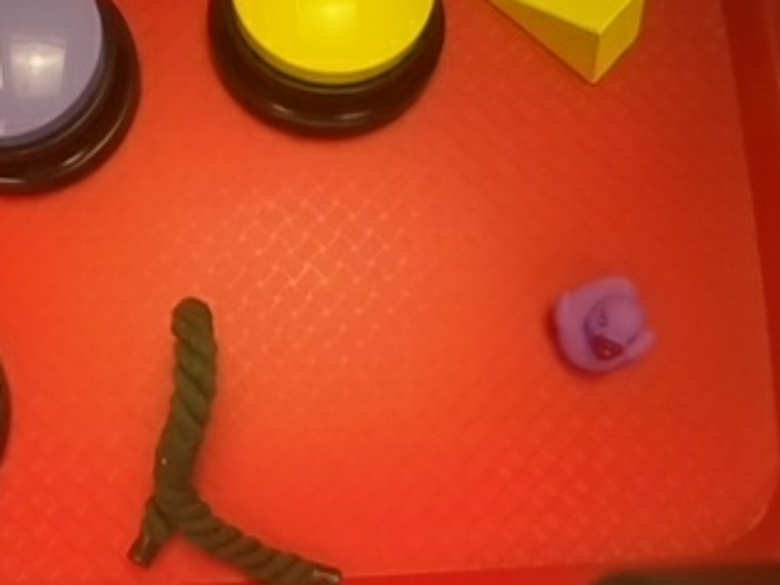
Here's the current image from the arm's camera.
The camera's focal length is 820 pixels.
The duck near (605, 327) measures 0.035 m across.
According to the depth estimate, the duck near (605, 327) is 0.311 m from the camera.
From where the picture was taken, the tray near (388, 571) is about 0.313 m away.
